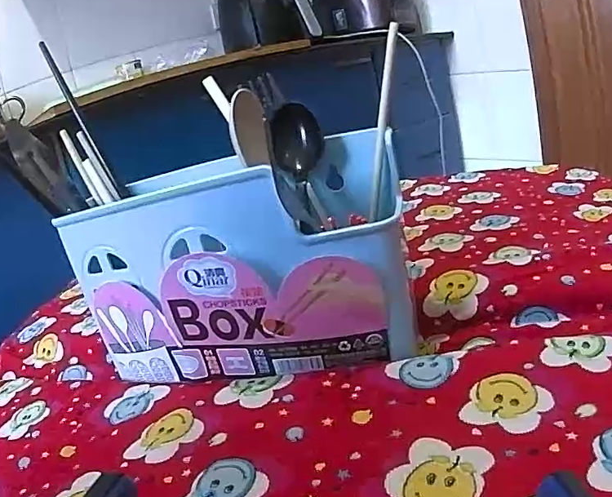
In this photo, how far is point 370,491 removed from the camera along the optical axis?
6.44 inches

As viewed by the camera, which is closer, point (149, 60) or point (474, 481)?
point (474, 481)

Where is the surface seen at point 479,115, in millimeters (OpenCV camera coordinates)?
(560, -456, 1551)

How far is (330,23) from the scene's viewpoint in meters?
1.473

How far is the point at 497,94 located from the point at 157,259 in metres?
1.489

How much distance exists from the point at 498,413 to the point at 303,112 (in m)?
0.180

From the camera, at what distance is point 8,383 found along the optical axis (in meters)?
0.327

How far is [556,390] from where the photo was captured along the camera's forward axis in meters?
0.186

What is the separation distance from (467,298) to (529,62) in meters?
1.358

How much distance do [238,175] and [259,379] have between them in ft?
0.351

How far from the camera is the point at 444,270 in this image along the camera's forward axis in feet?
1.022

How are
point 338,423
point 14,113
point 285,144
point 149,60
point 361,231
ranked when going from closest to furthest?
point 338,423 → point 361,231 → point 285,144 → point 14,113 → point 149,60

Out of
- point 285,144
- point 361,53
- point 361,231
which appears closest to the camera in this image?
point 361,231

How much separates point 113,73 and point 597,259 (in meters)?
1.348

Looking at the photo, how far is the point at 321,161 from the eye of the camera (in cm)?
27.8

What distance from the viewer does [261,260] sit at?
23.7cm

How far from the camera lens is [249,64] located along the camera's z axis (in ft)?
3.301

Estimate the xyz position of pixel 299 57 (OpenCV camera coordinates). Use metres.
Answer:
(-0.018, -0.445, 1.104)

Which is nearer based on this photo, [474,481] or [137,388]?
[474,481]

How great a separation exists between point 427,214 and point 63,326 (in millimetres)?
331

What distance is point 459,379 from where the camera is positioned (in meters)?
0.210

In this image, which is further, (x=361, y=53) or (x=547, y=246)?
(x=361, y=53)

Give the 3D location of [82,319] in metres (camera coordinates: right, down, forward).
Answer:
(-0.193, 0.055, 0.399)
